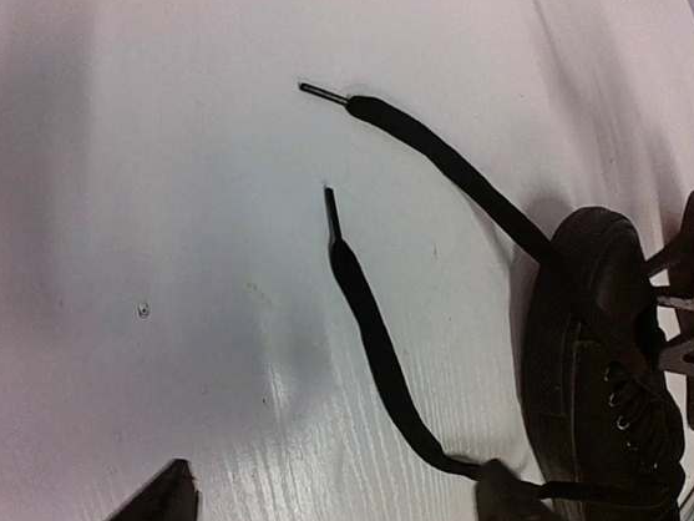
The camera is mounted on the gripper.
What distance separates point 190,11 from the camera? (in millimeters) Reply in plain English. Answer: Along the camera's viewing axis, point 190,11 is 127 millimeters out.
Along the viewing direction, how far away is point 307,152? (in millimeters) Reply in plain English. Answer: The camera is separated from point 307,152 by 144 millimeters.
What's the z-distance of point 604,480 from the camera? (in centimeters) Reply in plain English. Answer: Point 604,480 appears at a camera distance of 16.6 centimeters.
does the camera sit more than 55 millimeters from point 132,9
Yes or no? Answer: yes
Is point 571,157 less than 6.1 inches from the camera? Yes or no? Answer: no
